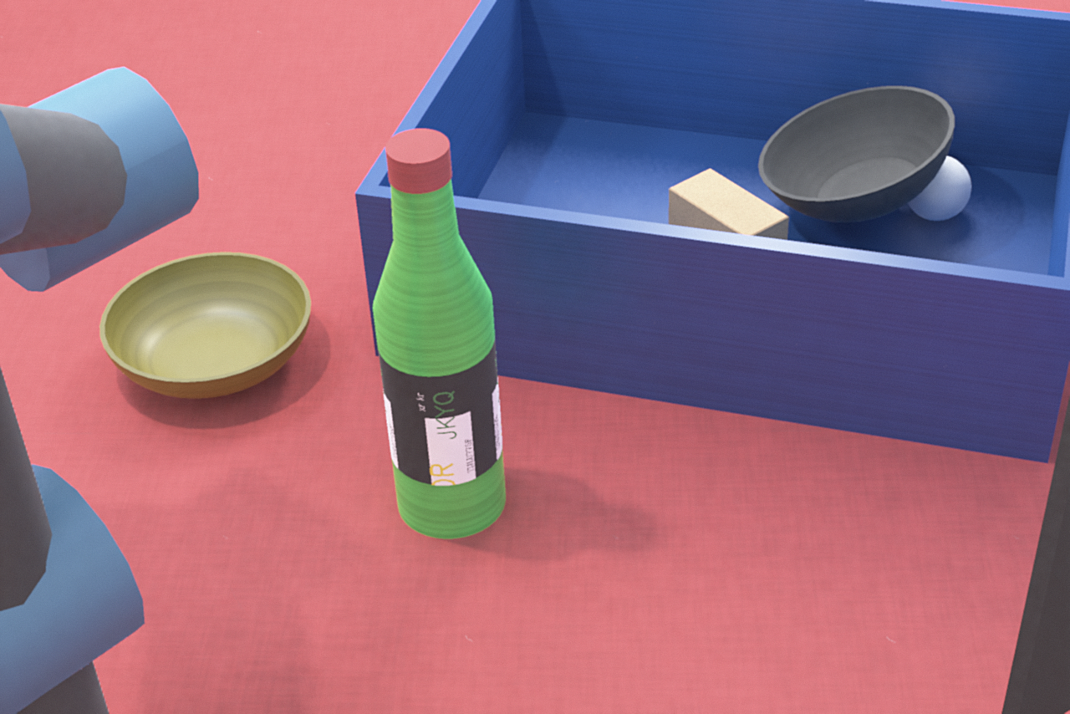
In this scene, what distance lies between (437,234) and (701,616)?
0.239 metres

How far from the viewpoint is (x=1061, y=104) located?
1.122 metres

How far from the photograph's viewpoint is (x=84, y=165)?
2.281ft

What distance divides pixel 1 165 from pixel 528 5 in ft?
2.363

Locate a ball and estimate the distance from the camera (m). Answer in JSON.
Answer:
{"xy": [944, 193], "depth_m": 1.091}

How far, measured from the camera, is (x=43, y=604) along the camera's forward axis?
0.613m

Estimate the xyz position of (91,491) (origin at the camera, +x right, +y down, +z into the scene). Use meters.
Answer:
(-0.250, 0.076, 0.955)

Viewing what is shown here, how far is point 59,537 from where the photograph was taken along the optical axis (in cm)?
62.2

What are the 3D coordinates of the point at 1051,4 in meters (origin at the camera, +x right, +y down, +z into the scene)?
(0.411, -0.281, 1.347)

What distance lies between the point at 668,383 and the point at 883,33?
0.311 metres

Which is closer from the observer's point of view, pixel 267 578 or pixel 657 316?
pixel 267 578

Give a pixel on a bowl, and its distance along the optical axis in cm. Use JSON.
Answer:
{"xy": [858, 153], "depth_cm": 113.2}

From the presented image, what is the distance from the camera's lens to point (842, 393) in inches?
37.50

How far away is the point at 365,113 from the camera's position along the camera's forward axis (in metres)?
1.259

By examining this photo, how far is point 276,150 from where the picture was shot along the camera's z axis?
122.4cm

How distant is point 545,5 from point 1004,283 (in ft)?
1.447

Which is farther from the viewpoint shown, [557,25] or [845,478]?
[557,25]

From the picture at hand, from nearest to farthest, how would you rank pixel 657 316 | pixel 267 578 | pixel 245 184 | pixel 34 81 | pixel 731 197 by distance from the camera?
pixel 267 578 → pixel 657 316 → pixel 731 197 → pixel 245 184 → pixel 34 81

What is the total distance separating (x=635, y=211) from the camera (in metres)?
1.142
